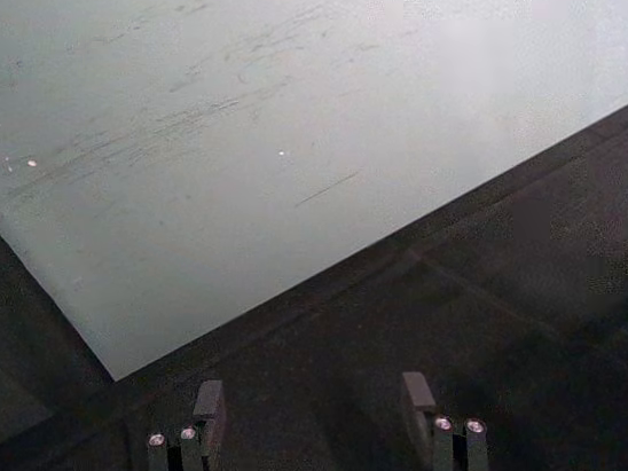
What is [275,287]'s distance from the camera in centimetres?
75.2

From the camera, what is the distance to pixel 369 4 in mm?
669

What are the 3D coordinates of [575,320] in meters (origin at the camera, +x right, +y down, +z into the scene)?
(0.177, 0.057, 0.313)

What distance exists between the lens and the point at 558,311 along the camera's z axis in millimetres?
322

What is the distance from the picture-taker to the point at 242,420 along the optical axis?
1.012 feet

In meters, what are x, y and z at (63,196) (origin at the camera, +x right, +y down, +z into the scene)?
(-0.334, -0.052, 0.584)

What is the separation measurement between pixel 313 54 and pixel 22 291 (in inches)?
20.07

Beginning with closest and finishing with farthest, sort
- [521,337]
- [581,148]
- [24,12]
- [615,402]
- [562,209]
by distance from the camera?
[615,402]
[521,337]
[562,209]
[581,148]
[24,12]

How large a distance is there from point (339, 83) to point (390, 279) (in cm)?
40.6

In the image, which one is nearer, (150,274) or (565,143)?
(565,143)

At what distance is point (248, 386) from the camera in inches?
13.15

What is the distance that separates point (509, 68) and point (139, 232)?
0.69m

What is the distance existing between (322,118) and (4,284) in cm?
48.7

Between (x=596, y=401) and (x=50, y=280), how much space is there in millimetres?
625

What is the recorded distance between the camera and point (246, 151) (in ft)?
2.18

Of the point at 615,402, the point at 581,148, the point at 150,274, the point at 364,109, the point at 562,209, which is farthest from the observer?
the point at 364,109

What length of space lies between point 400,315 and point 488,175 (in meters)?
0.60

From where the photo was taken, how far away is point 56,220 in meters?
0.59

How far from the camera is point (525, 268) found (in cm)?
36.0

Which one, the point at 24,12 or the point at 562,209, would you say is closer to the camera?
the point at 562,209

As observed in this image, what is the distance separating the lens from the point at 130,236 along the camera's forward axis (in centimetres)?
63.4

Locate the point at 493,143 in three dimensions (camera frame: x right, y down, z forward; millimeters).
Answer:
(333, -171, 845)

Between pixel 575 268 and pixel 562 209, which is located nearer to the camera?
pixel 575 268
